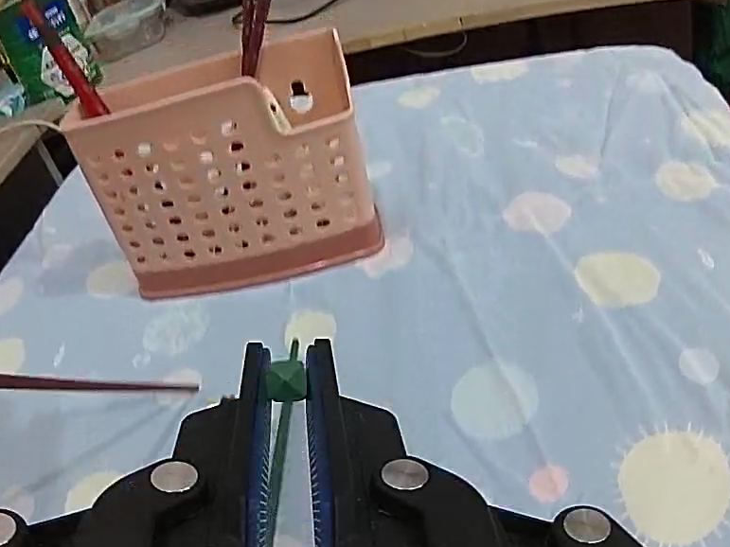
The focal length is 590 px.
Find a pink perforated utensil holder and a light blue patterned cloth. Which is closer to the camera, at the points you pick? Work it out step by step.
Pink perforated utensil holder: pixel (226, 181), depth ≈ 36.6 cm
Light blue patterned cloth: pixel (615, 305), depth ≈ 29.6 cm
Comparison: 29.6 < 36.6
Closer: light blue patterned cloth
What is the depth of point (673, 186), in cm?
35.4
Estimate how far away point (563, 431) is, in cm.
25.1
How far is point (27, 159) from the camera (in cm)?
81.6
